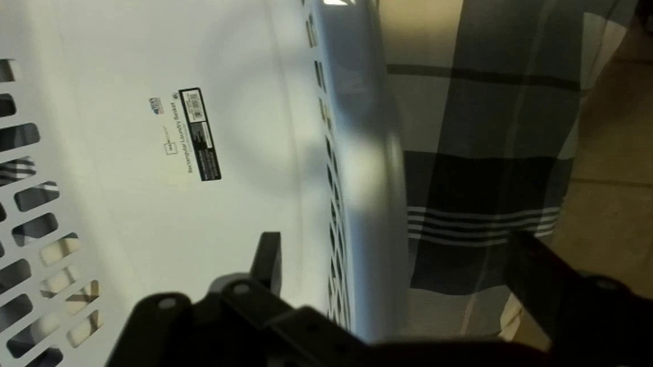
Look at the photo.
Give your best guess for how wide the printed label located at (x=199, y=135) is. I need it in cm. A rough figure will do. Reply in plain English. From the image, the width of the printed label located at (x=199, y=135) is estimated at 6 centimeters.
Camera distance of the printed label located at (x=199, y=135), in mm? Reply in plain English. Looking through the camera, the printed label located at (x=199, y=135) is about 440 millimeters away.
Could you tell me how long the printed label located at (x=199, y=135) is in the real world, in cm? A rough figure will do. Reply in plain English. Lengthwise, the printed label located at (x=199, y=135) comes in at around 8 centimeters.
